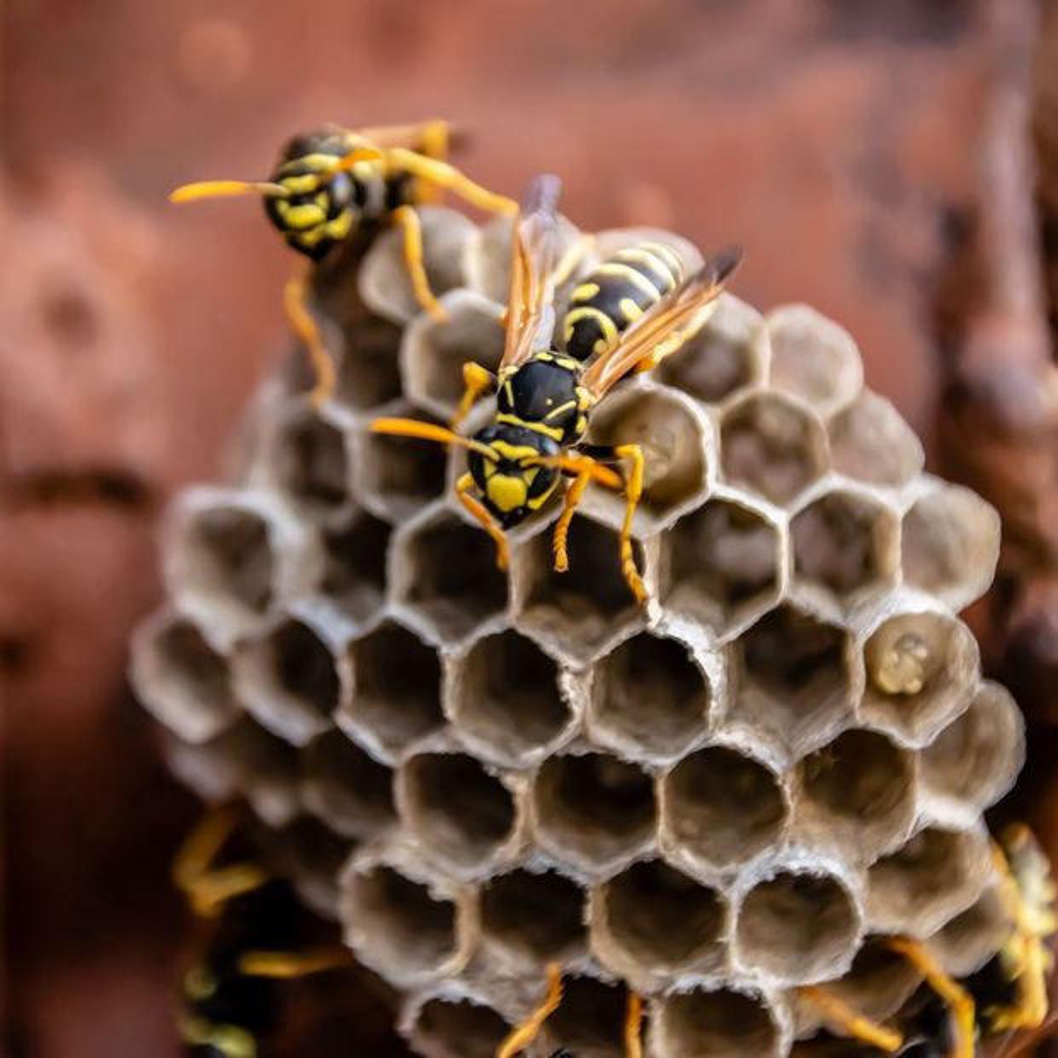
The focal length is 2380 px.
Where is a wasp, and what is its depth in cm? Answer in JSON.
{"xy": [559, 394], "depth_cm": 8.9}
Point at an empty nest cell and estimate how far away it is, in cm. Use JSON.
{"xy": [723, 564], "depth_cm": 9.6}
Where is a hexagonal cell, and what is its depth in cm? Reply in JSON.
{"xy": [794, 678], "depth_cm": 9.6}
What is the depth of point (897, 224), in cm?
12.0
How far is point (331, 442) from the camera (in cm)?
10.2
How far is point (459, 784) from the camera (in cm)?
9.9
